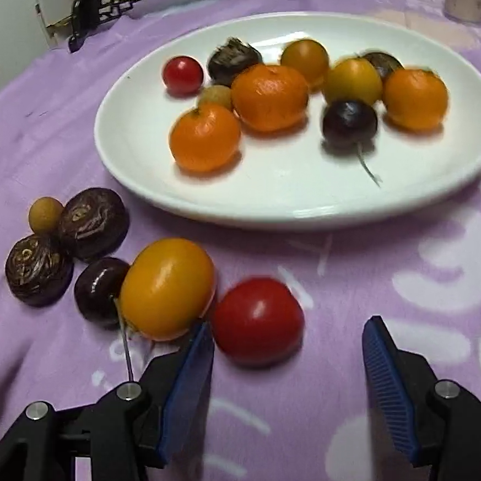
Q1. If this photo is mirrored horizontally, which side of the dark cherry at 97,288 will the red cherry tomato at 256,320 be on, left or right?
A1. left

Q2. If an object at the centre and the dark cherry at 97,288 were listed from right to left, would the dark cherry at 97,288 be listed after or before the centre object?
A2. after

